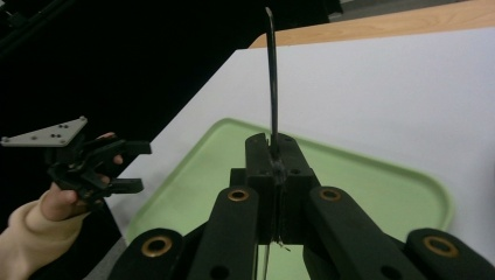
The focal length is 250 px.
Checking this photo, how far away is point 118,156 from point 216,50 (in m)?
0.915

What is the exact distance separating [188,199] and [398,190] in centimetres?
29.5

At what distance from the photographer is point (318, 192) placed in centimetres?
7.3

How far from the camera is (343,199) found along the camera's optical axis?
0.069m

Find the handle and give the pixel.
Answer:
[271, 75]

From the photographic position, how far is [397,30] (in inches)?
16.74

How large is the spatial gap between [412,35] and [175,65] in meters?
0.930

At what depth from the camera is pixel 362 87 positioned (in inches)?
14.04

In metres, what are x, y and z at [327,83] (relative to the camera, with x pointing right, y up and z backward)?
(0.128, 0.090, -0.403)

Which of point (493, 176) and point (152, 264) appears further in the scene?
point (493, 176)

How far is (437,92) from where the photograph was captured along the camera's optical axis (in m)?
0.288

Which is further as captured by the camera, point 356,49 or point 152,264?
point 356,49

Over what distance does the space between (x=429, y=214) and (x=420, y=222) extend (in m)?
0.010

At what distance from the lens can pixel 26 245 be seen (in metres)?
0.389

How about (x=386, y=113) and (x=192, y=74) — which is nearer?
(x=386, y=113)

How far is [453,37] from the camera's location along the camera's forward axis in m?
0.325

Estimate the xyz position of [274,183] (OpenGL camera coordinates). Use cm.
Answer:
(0.9, -1.4, -8.0)

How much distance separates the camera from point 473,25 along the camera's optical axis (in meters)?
0.347
